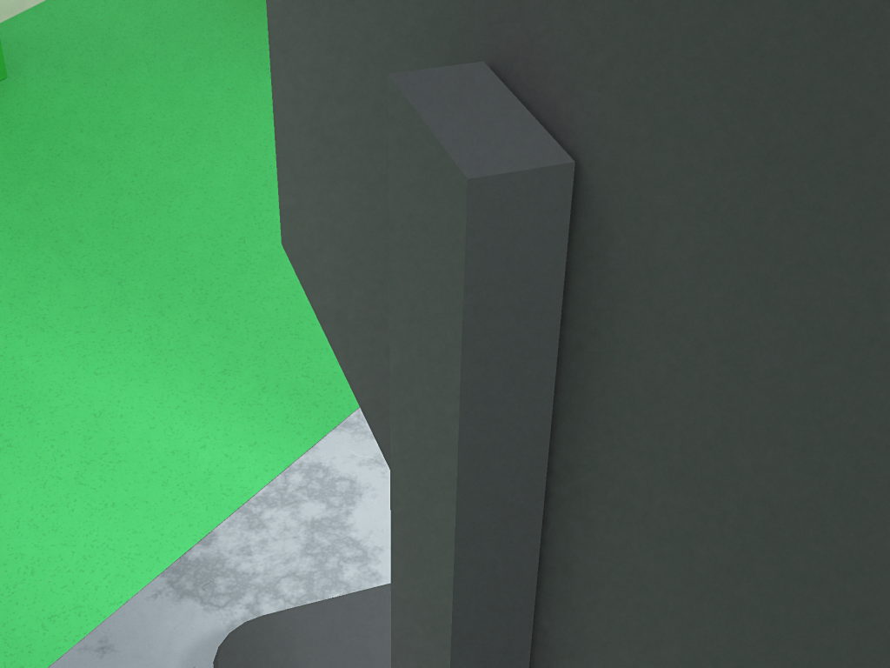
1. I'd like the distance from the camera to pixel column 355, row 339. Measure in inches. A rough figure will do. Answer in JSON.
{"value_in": 20}
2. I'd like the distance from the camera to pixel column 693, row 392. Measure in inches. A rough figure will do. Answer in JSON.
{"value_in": 10}
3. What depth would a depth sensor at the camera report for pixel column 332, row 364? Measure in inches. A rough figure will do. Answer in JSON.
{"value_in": 68}
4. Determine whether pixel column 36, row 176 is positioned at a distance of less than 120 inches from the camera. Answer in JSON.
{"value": true}
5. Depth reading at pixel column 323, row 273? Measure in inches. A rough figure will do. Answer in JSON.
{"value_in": 22}
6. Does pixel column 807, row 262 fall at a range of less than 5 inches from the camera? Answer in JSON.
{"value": false}
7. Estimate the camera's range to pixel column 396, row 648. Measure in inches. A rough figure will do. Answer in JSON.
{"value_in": 17}
